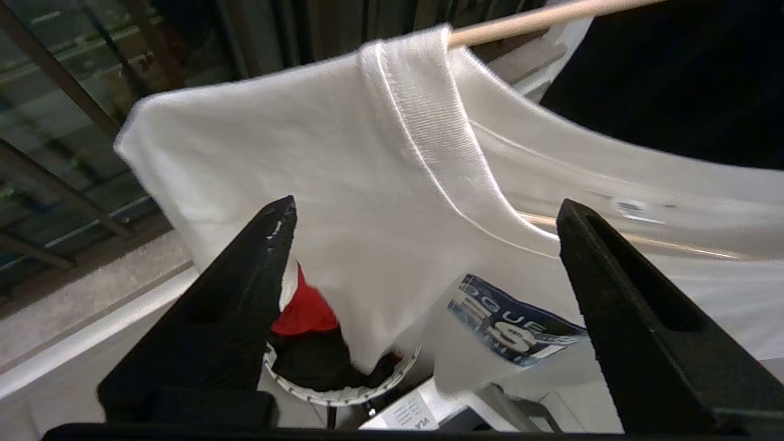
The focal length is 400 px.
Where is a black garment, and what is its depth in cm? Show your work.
Position in the image: (314, 360)
Opposite edges: (332, 329), (336, 390)
Size in the image = sqrt((336 - 332)**2 + (390 - 329)**2) = 61 px
Actual size ~ 12.6 cm
Distance = focal length * actual size / size in the image = 400 * 12.6 / 61 = 82.6 cm
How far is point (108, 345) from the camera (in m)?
1.092
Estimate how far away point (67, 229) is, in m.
0.848
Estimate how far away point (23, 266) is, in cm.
85.8
